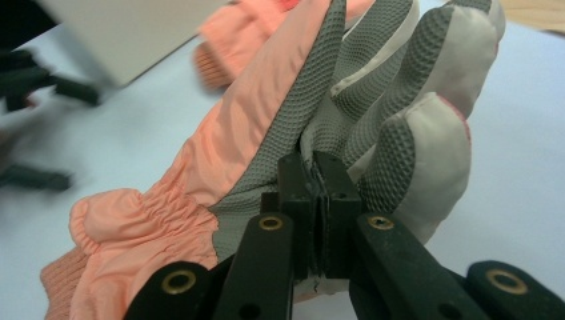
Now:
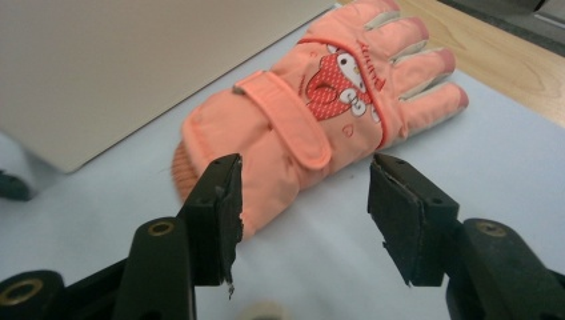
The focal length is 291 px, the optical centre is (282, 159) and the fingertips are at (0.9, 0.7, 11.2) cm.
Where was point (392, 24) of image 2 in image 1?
out of view
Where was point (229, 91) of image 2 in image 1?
[226, 4]
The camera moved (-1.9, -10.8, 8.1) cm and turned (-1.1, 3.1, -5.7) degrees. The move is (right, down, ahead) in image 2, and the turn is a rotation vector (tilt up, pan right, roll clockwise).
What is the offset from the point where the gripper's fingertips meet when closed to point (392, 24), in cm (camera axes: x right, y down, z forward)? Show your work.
Same point in image 1: out of view, so can't triangulate
Depth by eye ≈ 20.1 cm
Right of the camera = (x - centre x) × depth / focal length = (392 - 282) × 20.1 / 291 = 7.6 cm
Down from the camera = (y - centre y) × depth / focal length = (24 - 159) × 20.1 / 291 = -9.3 cm
Offset = (right, down, depth) - fingertips = (7.6, -9.3, 20.1) - (0.9, 0.7, 11.2) = (6.7, -10.0, 8.9) cm
Between the fingers? no
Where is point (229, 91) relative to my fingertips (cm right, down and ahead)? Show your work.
Same point in image 1: (226, 4)
Lens distortion: small
Corrected for the turn = (226, 4) rotated by (1.1, -3.1, 5.7) degrees = (225, -11)
Shift in y = -11 - 91 = -102 px
Pixels from centre = -11 - 159 = -170 px
Depth = (focal length × move down - pixels from centre × move ahead) / shift = (291 × (-10.8) - (-170) × 8.1) / (-102) = (-3142.8 - (-1377)) / (-102) = -1765.8 / (-102) = 17.3 cm
Right of the camera = (x - centre x) × depth / focal length = (229 - 282) × 17.3 / 291 = -3.2 cm
Down from the camera = (y - centre y) × depth / focal length = (91 - 159) × 17.3 / 291 = -4.0 cm
Offset = (right, down, depth) - fingertips = (-3.2, -4.0, 17.3) - (0.9, 0.7, 11.2) = (-4.1, -4.7, 6.1) cm
Between the fingers? no
